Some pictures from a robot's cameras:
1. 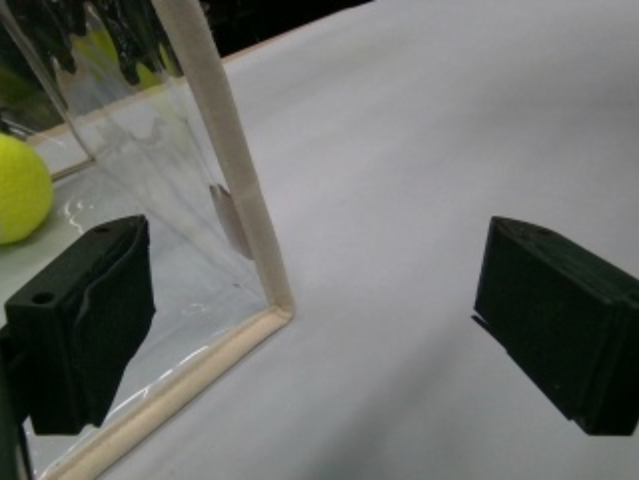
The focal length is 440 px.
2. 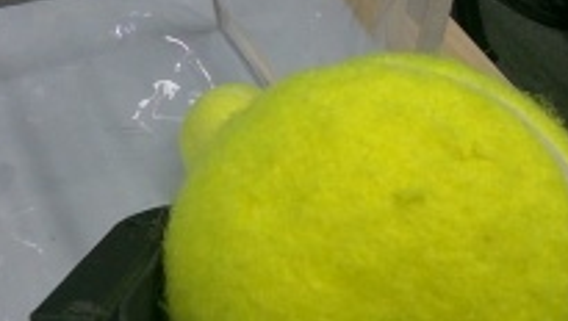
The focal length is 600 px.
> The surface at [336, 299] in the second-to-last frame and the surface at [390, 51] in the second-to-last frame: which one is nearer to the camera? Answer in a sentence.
Comparing how far the surface at [336, 299] in the second-to-last frame and the surface at [390, 51] in the second-to-last frame are from the camera, the nearer is the surface at [336, 299] in the second-to-last frame.
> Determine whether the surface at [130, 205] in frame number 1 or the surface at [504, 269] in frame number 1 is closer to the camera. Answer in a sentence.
Looking at the surface at [130, 205] in frame number 1 and the surface at [504, 269] in frame number 1, what sits nearer the lens is the surface at [504, 269] in frame number 1.
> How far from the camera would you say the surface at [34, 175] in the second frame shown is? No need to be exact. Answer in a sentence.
By my estimate, the surface at [34, 175] in the second frame shown is 0.37 m from the camera.
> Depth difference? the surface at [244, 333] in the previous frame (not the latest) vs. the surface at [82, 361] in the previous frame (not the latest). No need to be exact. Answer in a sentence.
From the camera, the surface at [244, 333] in the previous frame (not the latest) is more distant than the surface at [82, 361] in the previous frame (not the latest) by 0.11 m.
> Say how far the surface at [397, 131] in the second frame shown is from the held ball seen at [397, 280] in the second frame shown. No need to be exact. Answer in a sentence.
The distance from the surface at [397, 131] in the second frame shown to the held ball seen at [397, 280] in the second frame shown is 0.02 m.
